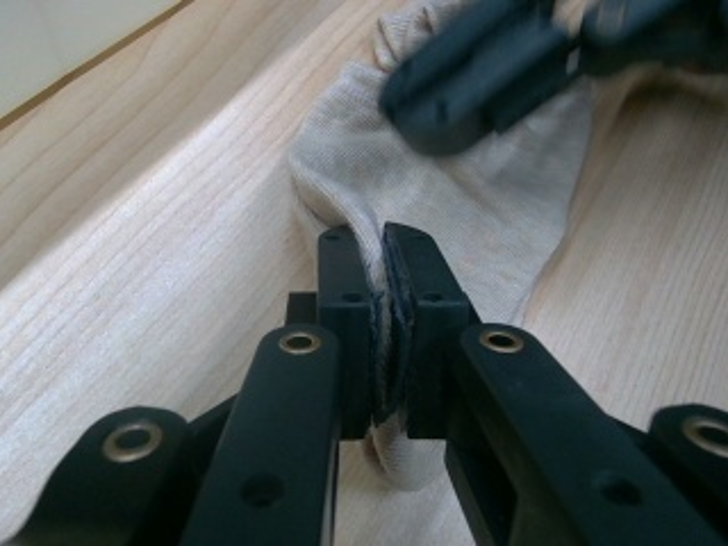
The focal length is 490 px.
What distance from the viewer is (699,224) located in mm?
177

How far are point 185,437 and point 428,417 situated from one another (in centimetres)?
4.0

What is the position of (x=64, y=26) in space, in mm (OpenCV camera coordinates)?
(-87, -72, 136)

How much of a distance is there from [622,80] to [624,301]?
103 mm

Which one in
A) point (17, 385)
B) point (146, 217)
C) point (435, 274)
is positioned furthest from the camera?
point (146, 217)

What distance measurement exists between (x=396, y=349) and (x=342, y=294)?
0.047ft

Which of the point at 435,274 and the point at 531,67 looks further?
the point at 531,67

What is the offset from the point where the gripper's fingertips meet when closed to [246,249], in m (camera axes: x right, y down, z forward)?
(-0.037, -0.013, 0.025)

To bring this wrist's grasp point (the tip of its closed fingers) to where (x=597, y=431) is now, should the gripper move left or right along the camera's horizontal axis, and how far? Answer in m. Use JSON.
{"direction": "right", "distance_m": 0.023}

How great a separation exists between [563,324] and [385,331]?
79 mm

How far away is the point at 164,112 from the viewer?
154mm

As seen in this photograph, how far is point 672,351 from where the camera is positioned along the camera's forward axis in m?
0.151

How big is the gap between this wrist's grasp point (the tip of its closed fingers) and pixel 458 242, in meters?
0.045

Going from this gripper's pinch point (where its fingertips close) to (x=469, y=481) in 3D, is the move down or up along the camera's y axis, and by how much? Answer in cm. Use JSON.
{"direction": "down", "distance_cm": 2.4}

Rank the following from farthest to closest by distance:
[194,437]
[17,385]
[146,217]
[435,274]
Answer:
1. [146,217]
2. [17,385]
3. [435,274]
4. [194,437]

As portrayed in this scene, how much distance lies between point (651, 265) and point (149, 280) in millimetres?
155

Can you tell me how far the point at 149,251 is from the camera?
13.2 centimetres

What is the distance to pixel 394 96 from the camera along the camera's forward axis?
0.386ft

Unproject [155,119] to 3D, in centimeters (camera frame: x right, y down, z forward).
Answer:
(-6.6, -4.9, 15.2)

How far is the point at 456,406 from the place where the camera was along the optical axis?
78 millimetres

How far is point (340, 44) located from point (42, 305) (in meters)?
0.135

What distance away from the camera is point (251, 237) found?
14.0 centimetres

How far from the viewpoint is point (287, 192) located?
0.489 feet

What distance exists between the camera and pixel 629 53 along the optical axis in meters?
0.107

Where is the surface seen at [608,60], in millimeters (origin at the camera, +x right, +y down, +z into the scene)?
(53, -47, 111)

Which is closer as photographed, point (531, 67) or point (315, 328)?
point (315, 328)

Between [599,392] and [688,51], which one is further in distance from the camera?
[599,392]
